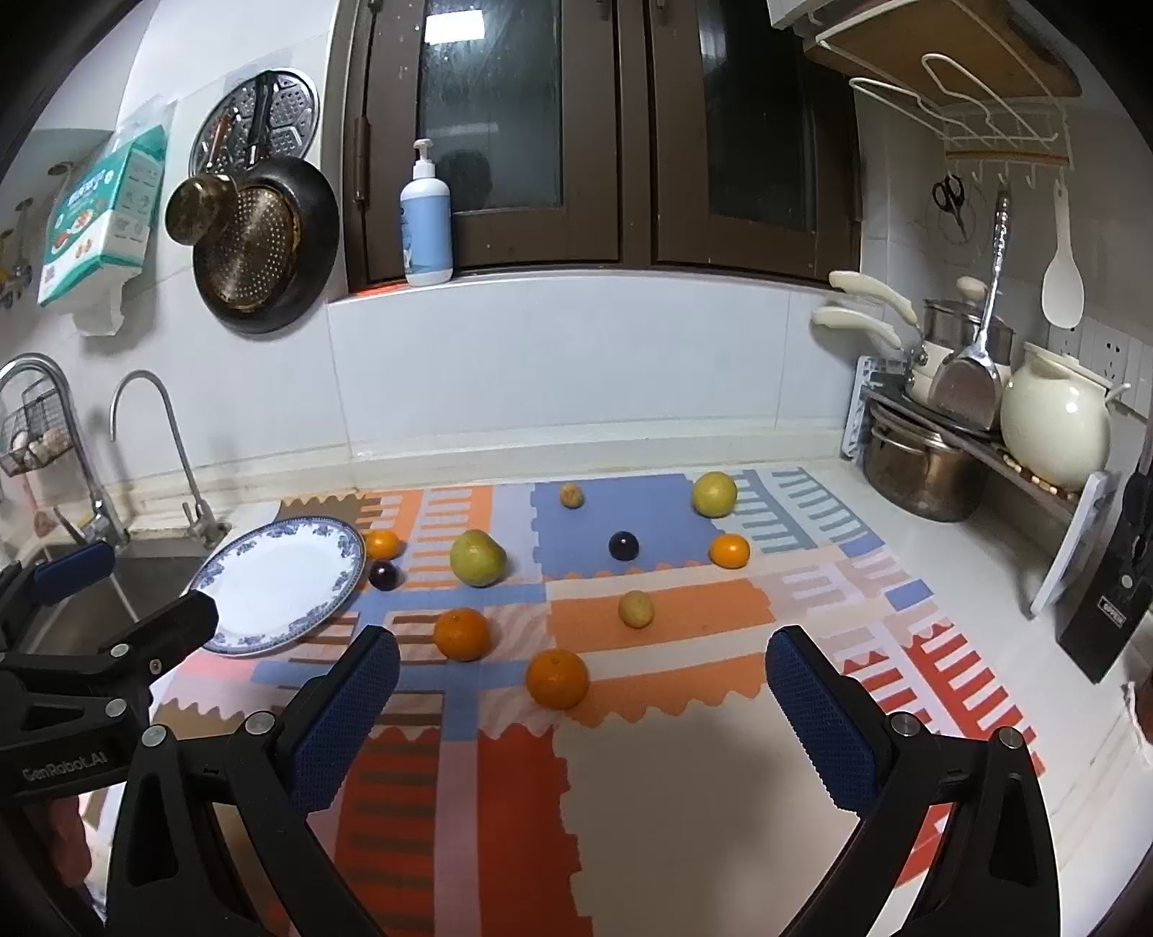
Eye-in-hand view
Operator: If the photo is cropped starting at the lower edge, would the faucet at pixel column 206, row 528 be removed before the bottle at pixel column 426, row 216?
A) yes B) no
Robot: A) yes
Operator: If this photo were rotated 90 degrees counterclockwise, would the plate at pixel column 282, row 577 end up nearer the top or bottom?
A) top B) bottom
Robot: B) bottom
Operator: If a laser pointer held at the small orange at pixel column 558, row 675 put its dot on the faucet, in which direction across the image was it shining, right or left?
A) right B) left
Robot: B) left
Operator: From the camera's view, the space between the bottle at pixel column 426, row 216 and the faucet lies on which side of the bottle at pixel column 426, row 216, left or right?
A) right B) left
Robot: B) left
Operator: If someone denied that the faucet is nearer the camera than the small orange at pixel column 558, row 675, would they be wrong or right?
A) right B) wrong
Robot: A) right
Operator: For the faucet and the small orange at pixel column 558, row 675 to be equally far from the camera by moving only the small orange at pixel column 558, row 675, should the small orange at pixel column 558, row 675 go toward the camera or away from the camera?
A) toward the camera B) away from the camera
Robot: B) away from the camera
